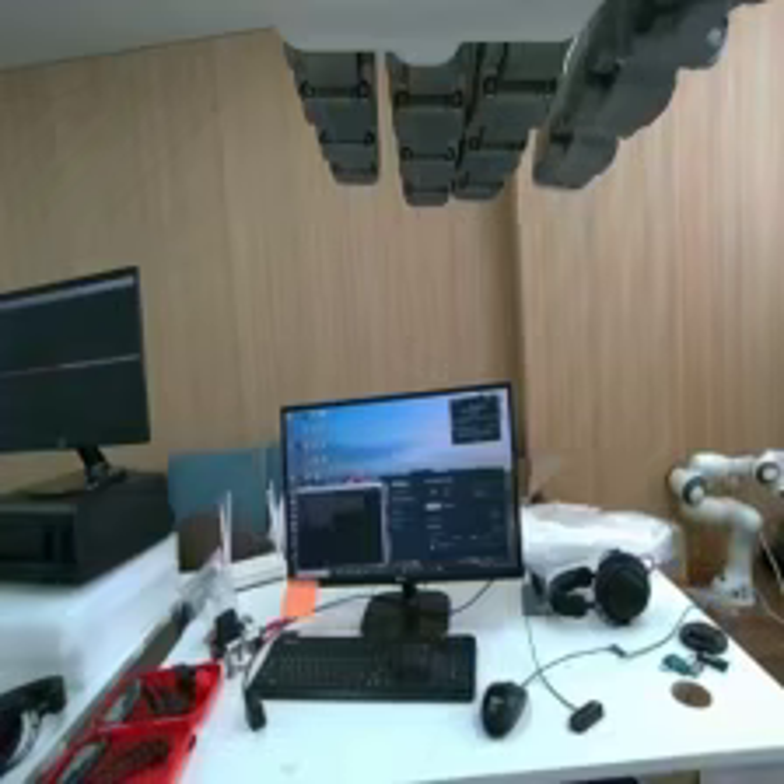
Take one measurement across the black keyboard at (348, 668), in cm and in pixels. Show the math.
Actual size: about 43.1 cm
Edge pixels: (264, 666), (474, 671)
Apparent size = sqrt((474 - 264)^2 + (671 - 666)^2) = 210 px
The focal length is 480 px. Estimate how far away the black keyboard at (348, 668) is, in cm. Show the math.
Distance from the camera = focal length * actual size / apparent size = 480 * 43.1 / 210 = 98.5 cm
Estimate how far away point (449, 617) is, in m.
1.091
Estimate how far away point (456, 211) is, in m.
2.718
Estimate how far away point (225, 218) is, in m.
2.842
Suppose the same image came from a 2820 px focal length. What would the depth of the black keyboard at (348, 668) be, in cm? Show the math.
Distance from the camera = focal length * actual size / apparent size = 2820 * 43.1 / 210 = 578.8 cm
